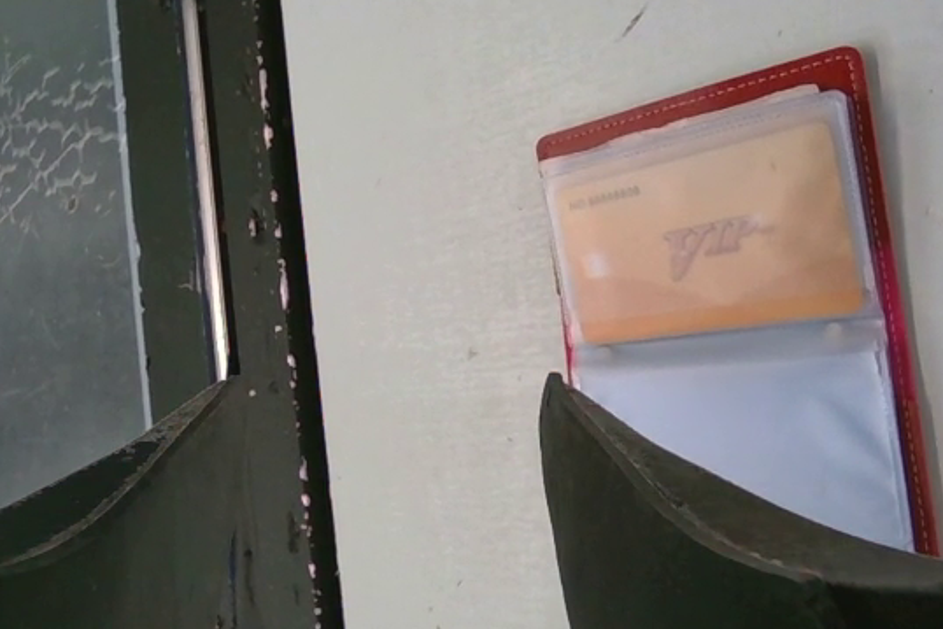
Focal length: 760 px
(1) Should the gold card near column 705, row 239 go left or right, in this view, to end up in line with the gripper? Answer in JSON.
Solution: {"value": "left"}
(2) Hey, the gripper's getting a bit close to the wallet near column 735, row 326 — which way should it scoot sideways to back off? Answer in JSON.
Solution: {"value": "left"}
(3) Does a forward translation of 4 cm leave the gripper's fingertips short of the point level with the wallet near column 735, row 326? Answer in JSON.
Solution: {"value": true}
